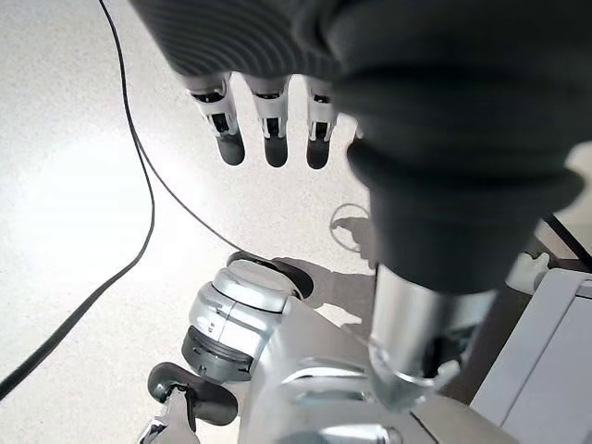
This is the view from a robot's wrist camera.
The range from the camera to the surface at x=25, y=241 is 55.0 cm.
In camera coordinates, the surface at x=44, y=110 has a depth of 57.1 cm.
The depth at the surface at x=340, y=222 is 68.3 cm.
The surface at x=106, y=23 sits 60.5 cm from the camera.
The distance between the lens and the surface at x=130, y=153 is 59.7 cm.
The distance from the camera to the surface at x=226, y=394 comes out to 59.2 cm.
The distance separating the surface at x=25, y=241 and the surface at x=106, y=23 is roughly 48.0 cm.
